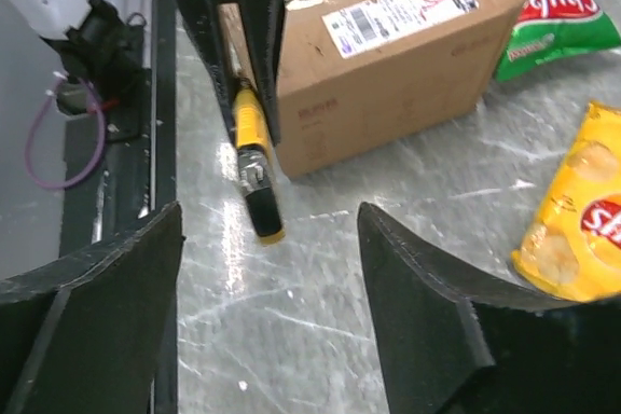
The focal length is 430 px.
- Were this image turned on its side clockwise, would the white shipping label at pixel column 428, row 1 be shown above or below the yellow-and-black cutter at pixel column 252, row 146?
- Below
- Which side of centre would the yellow chips bag at pixel column 569, row 253 appear on in a copy of this photo wrongly mirrored left-to-right twice, right or left?
- Right
- Sweeping your gaze up the frame from its lower edge, which would you notice first, the white shipping label at pixel column 428, row 1 or the yellow-and-black cutter at pixel column 252, row 146?
- The yellow-and-black cutter
- A tray lid slides in from the camera's right side. Which is hidden last: the yellow-and-black cutter at pixel column 252, row 146 or the white shipping label at pixel column 428, row 1?
- The yellow-and-black cutter
- If only the left half of the picture were kept, would the yellow chips bag at pixel column 569, row 253 be cropped out?
- Yes
